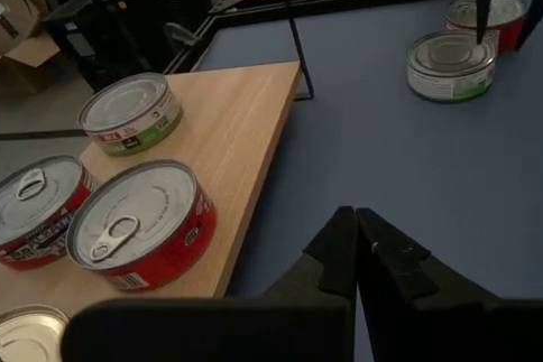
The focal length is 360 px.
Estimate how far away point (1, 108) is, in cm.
267.7
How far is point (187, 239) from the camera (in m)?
0.222
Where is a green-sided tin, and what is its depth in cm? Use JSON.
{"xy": [130, 115], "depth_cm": 30.9}
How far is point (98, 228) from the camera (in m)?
0.230
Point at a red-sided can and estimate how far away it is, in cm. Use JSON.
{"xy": [21, 215], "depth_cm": 25.4}
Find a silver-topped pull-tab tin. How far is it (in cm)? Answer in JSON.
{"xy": [108, 243], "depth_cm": 21.8}
